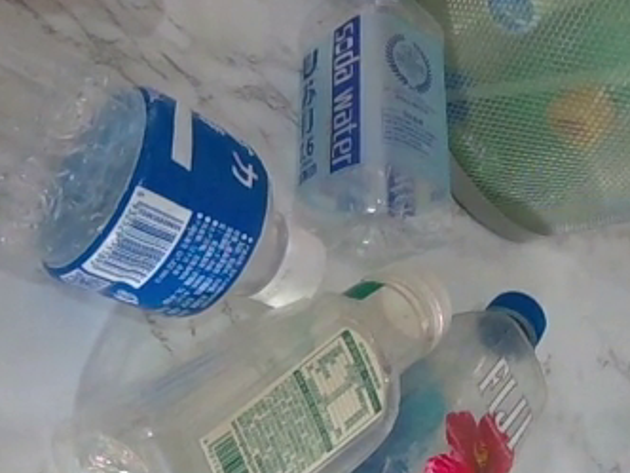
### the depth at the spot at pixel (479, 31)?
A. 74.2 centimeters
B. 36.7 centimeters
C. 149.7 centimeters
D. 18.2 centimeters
B. 36.7 centimeters

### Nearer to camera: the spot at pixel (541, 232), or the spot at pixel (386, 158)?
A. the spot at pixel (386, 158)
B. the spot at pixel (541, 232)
A. the spot at pixel (386, 158)

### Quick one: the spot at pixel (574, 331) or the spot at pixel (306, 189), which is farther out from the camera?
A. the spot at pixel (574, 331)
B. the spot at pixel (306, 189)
A. the spot at pixel (574, 331)

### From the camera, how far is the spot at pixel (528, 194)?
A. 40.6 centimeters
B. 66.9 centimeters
A. 40.6 centimeters

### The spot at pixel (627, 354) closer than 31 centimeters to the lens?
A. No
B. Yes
A. No

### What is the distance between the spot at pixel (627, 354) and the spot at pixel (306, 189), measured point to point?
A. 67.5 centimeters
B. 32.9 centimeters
B. 32.9 centimeters

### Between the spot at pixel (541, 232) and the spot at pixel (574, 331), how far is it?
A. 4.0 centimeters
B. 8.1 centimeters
B. 8.1 centimeters

